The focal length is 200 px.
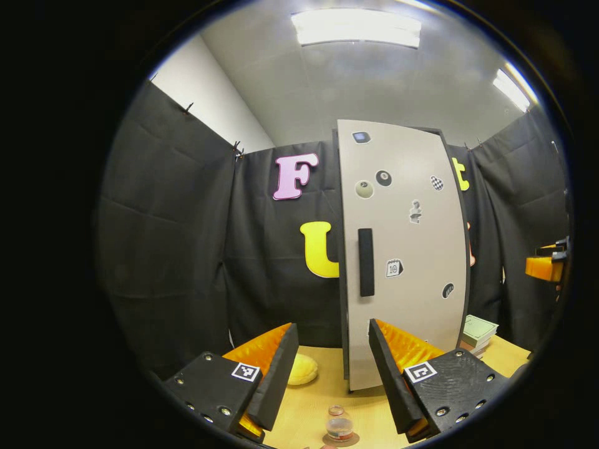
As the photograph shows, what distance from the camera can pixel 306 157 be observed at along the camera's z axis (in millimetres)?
1230

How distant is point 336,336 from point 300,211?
80.9cm

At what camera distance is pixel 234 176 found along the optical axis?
1.429 meters

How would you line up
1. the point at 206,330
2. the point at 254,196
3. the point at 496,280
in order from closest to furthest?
the point at 496,280
the point at 206,330
the point at 254,196

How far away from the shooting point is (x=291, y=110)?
2.490 meters

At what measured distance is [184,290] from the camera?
0.883 m

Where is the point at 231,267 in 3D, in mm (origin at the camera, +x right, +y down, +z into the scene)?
(-437, 303, 1174)

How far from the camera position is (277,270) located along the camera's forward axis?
1.057m

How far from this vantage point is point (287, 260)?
1.053m

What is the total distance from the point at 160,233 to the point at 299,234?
757 mm

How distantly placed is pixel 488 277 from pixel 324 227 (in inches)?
37.89

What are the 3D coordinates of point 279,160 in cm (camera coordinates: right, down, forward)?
(-15.0, -49.2, 129.2)

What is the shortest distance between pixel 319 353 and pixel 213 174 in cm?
137.3

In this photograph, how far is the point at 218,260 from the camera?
1.161 metres

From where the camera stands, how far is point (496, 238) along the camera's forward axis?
0.661 m

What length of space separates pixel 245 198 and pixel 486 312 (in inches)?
64.86

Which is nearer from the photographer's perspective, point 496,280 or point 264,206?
point 496,280

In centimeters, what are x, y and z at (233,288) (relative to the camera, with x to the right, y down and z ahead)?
(-42.6, 44.3, 113.5)

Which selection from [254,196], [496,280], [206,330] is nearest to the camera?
[496,280]

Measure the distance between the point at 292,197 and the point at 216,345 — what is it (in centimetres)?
115.1

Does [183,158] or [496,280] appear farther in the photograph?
[183,158]

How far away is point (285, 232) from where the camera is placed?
1109 millimetres
